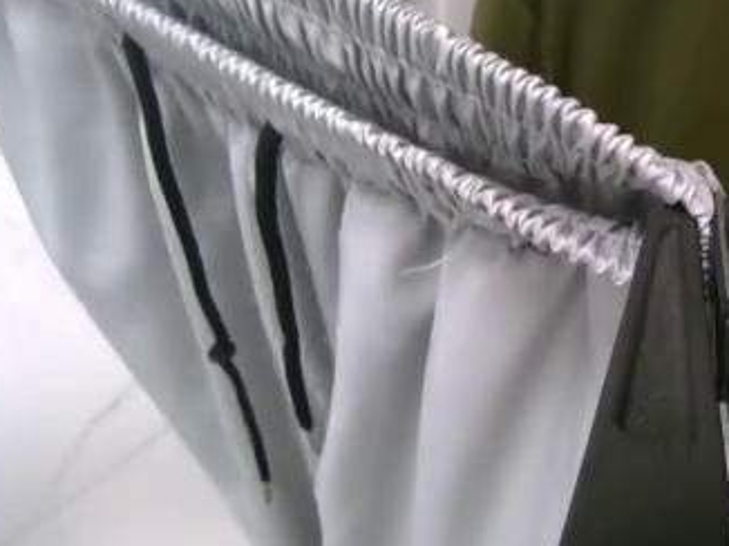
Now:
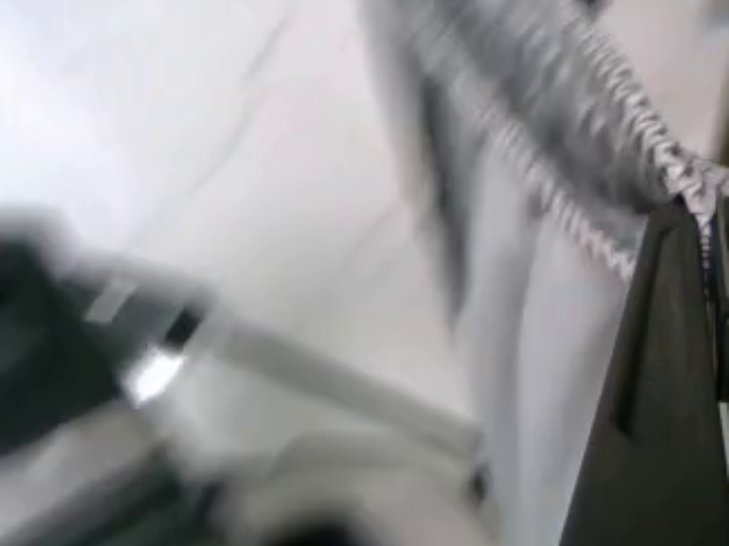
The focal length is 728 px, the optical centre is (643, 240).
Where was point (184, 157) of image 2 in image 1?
out of view
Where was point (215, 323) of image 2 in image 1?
out of view
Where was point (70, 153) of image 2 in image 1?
out of view
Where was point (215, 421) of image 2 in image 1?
out of view
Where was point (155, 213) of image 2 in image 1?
out of view
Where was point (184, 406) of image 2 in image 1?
out of view
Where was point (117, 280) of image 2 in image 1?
out of view
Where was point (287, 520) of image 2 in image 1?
out of view
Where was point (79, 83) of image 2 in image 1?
out of view
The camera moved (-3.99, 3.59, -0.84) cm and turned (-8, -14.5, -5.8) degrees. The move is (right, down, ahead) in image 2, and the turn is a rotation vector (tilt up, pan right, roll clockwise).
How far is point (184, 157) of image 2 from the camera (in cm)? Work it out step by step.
Match in image 1: out of view, so can't triangulate
Estimated depth ≈ 131.5 cm
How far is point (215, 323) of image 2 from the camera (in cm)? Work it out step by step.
Match in image 1: out of view, so can't triangulate
Estimated depth ≈ 113.1 cm
